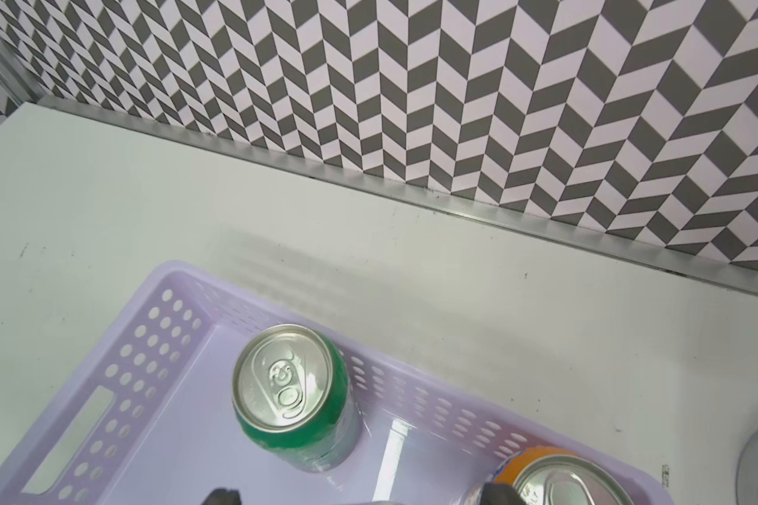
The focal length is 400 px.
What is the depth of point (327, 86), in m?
0.365
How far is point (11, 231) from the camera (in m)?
0.443
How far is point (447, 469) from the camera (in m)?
0.285
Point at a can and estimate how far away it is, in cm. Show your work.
Position in the image: (291, 393)
Endpoints: (236, 417), (349, 383)
Size in pixels = √((349 - 236)² + (417 - 383)²) = 118 px
Physical size ≈ 6.1 cm
Depth = focal length × physical size / size in pixels = 400 × 6.1 / 118 = 20.7 cm
